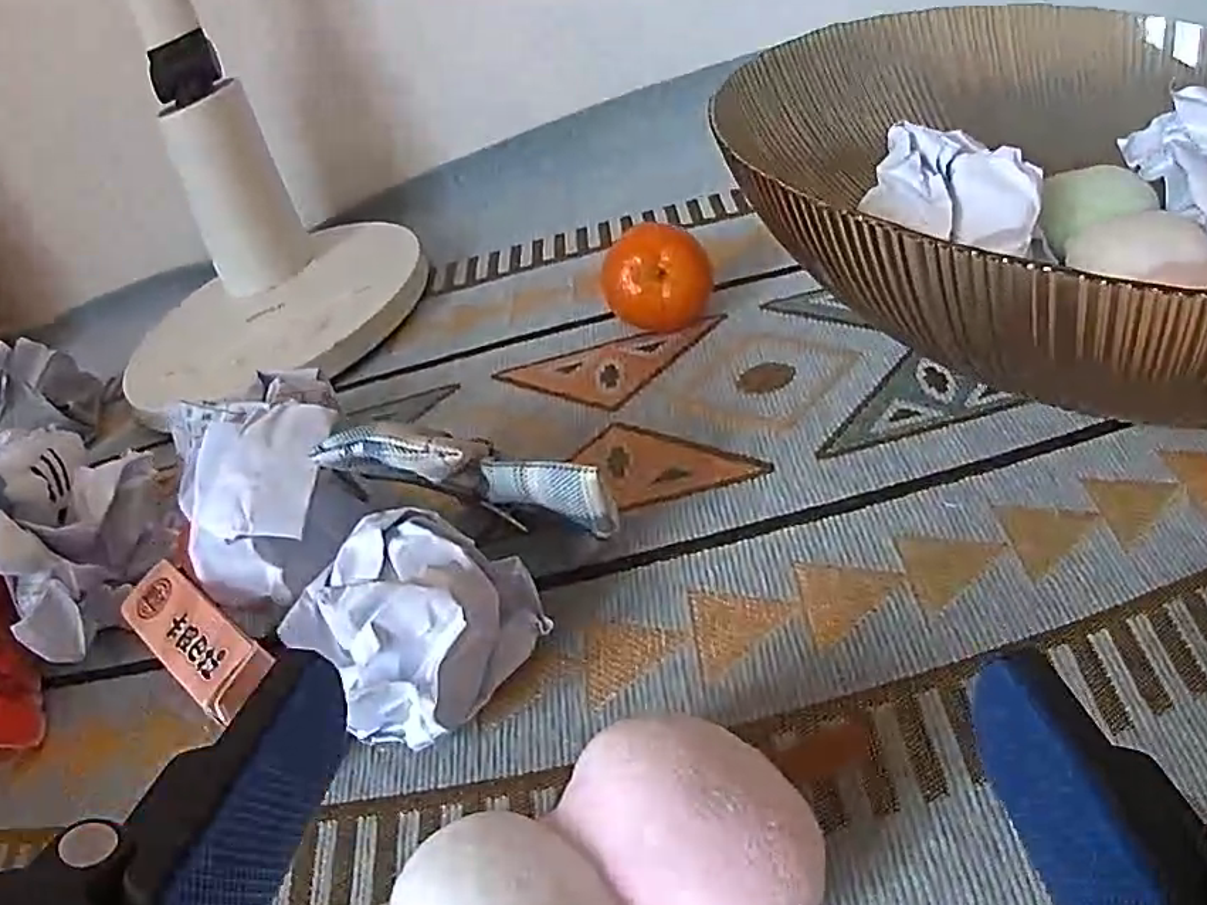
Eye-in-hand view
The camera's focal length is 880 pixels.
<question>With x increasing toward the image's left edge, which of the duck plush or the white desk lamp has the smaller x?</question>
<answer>the white desk lamp</answer>
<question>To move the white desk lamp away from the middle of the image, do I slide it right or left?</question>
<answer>left</answer>
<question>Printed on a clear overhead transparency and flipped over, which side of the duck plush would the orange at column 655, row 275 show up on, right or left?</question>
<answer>left</answer>
